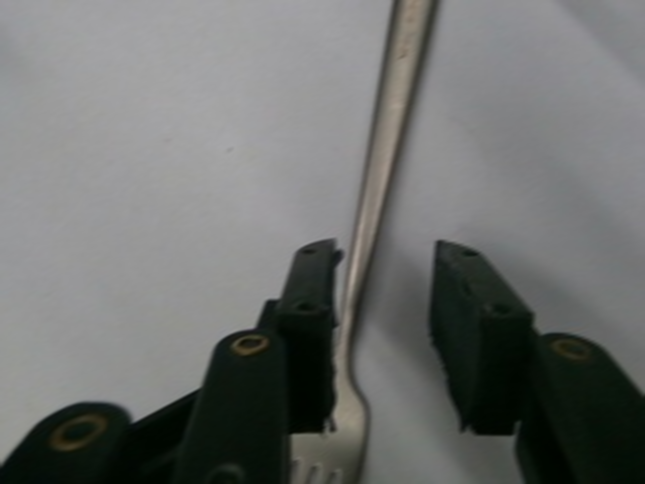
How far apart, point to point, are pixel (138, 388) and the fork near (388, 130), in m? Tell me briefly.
About 0.111 m, straight-line.
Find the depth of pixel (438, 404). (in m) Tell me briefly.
0.120 m.
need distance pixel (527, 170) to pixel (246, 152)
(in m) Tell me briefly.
About 0.082 m, straight-line.
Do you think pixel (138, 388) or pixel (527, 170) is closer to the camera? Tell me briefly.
Pixel (527, 170) is in front.
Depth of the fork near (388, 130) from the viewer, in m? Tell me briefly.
Looks like 0.126 m.
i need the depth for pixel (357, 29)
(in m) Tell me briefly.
About 0.131 m from the camera.
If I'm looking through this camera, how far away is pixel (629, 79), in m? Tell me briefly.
It's 0.114 m away.
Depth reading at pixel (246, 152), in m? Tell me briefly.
Roughly 0.136 m.
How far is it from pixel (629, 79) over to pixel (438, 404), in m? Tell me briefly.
Roughly 0.102 m in a straight line.
